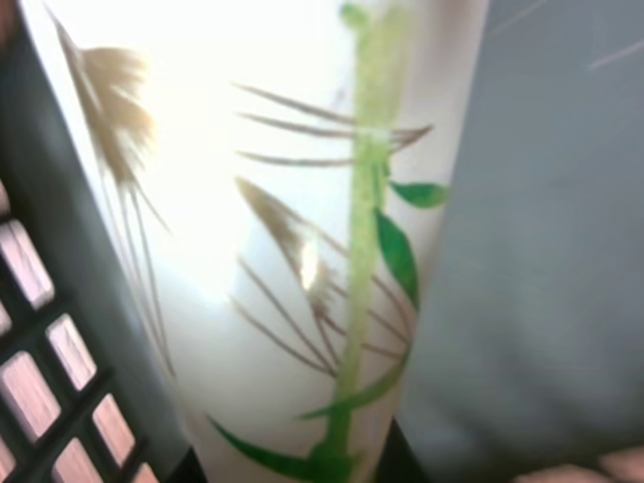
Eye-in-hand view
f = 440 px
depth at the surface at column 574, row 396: 21.4 cm
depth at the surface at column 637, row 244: 20.5 cm
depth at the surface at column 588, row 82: 19.0 cm
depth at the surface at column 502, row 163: 19.5 cm
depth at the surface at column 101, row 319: 17.9 cm
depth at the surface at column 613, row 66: 18.9 cm
